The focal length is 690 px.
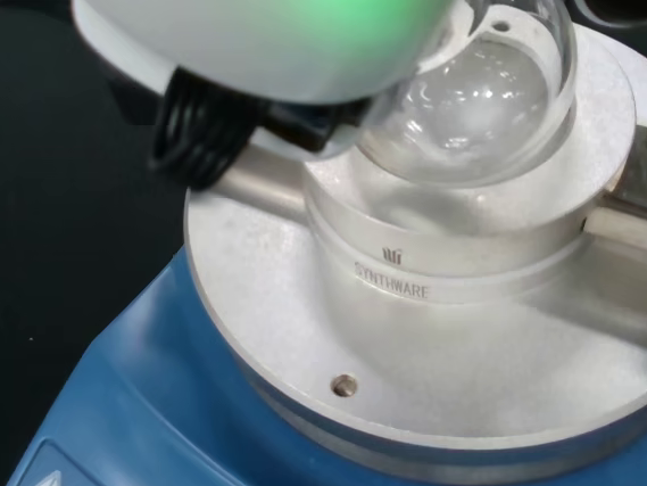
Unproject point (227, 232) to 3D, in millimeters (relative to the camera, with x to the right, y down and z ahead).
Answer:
(-25, -3, 182)

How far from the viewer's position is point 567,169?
0.484ft

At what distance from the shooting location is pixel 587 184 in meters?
0.14

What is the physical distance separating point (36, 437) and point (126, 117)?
0.305 feet

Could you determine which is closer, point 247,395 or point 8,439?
point 247,395

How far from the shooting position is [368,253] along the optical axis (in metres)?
0.16

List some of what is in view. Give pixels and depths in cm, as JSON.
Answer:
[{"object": "raised metal cup", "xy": [455, 258], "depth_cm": 15.0}, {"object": "flask", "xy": [473, 99], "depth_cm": 14.5}]

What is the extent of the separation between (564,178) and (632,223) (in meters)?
0.02

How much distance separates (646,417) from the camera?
6.22 inches

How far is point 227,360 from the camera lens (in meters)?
0.20

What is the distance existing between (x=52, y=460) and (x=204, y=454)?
45 mm

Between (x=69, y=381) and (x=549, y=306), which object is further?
(x=69, y=381)

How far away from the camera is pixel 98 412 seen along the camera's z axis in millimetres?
191

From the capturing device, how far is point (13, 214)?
12.61 inches

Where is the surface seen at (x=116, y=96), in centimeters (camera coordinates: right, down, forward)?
(-5.6, -3.9, 18.8)

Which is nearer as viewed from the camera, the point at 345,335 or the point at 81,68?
the point at 345,335

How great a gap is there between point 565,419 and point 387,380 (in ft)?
0.12

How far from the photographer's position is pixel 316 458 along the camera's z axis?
0.18m
